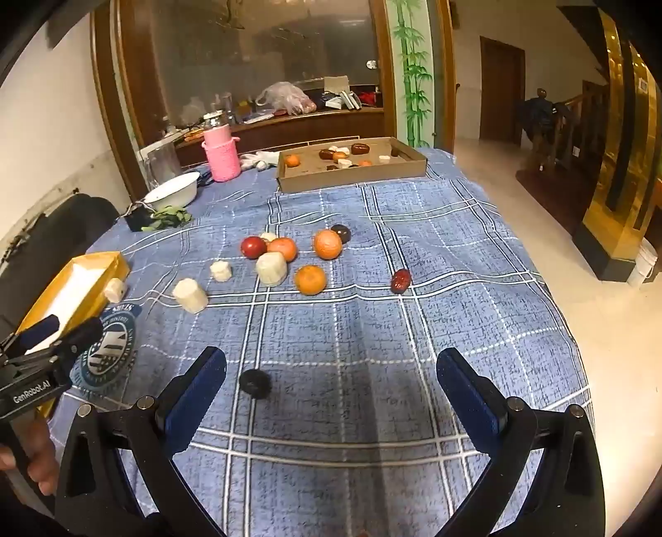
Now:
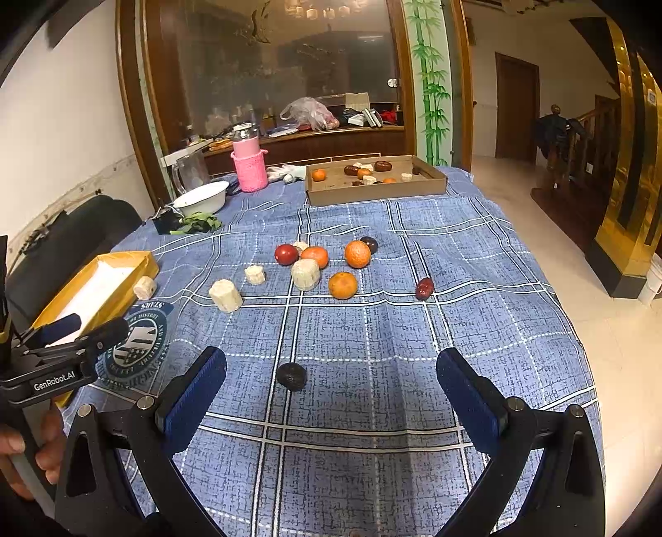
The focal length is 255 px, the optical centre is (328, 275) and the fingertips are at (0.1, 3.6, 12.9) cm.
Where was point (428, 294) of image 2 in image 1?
[405, 287]
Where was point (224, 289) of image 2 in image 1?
[187, 289]
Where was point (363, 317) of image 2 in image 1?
[332, 314]
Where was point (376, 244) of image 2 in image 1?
[349, 232]
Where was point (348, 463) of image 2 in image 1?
[317, 478]
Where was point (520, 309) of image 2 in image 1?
[507, 303]
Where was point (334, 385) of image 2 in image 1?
[300, 392]
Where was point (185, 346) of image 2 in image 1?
[151, 352]
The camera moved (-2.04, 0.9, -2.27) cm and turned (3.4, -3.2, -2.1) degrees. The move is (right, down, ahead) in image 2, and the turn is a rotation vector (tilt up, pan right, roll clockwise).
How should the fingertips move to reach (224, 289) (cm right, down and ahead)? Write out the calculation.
Match in image 1: (187, 289)
Lens distortion: too large to triangulate
Estimated depth ≈ 27.9 cm
Right of the camera ≈ -12.2 cm
Down from the camera ≈ 1.6 cm
From the fingertips = (right, down, depth) - fingertips = (-12.2, 1.6, 27.9) - (0.1, 3.6, 12.9) = (-12.3, -2.0, 15.0) cm
Is that point where the fingertips would close? no
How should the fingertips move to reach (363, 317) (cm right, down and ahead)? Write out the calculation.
Match in image 1: (332, 314)
Lens distortion: small
Corrected for the turn = (332, 314) rotated by (-3.4, 3.2, 2.1) degrees = (345, 330)
Shift in x = 345 - 363 = -18 px
Pixels from centre = 345 - 328 = 17 px
Depth = (focal length × move right - pixels from centre × move ahead) / shift = (255 × (-2.04) - 17 × (-2.27)) / (-18) = (-520.2 - (-38.59)) / (-18) = -481.61 / (-18) = 26.8 cm
Right of the camera = (x - centre x) × depth / focal length = (363 - 328) × 26.8 / 255 = 3.7 cm
Down from the camera = (y - centre y) × depth / focal length = (317 - 275) × 26.8 / 255 = 4.4 cm
From the fingertips = (right, down, depth) - fingertips = (3.7, 4.4, 26.8) - (0.1, 3.6, 12.9) = (3.6, 0.8, 13.9) cm
Is that point where the fingertips would close? no
